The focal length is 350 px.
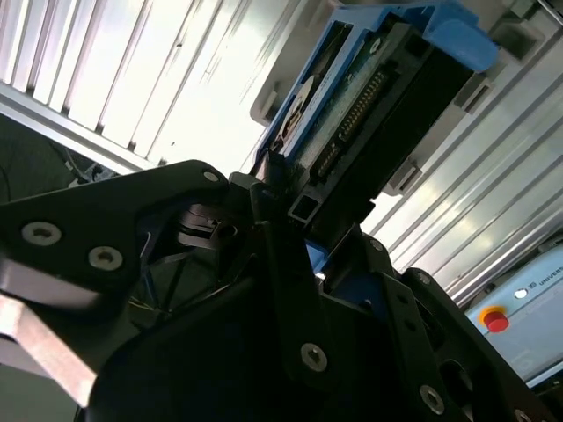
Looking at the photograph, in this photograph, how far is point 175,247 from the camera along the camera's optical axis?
108mm

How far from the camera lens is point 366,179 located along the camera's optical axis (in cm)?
11.5

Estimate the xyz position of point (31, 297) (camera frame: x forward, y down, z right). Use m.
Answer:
(0.065, 0.017, -0.047)

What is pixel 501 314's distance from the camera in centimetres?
47.4

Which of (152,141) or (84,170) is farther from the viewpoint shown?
(84,170)

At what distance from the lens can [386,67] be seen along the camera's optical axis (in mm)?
103

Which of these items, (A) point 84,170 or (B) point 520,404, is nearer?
(B) point 520,404

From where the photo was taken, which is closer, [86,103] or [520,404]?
[520,404]

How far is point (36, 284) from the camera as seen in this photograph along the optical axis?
0.207 ft

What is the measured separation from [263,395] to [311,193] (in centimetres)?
7.0

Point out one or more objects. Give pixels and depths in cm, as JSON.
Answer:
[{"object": "disk", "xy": [370, 98], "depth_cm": 10.8}]

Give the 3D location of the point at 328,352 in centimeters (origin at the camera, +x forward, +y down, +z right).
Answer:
(7.0, 2.9, 1.0)

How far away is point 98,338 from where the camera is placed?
2.58 inches

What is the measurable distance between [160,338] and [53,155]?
151.6 cm

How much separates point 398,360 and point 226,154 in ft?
1.20

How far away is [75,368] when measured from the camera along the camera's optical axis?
0.203 feet

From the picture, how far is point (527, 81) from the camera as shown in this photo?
370 millimetres

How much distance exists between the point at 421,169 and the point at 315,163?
0.34 meters
